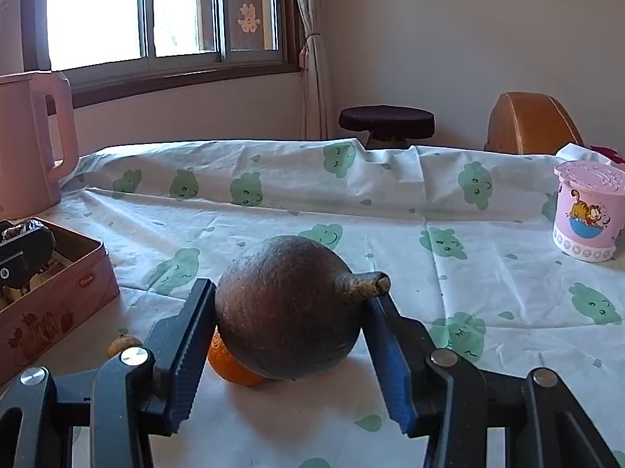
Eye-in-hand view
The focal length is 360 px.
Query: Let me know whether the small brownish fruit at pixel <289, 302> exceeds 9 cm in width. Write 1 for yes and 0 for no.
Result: 0
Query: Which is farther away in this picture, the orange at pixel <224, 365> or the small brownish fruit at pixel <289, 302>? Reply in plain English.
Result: The orange sits farther back.
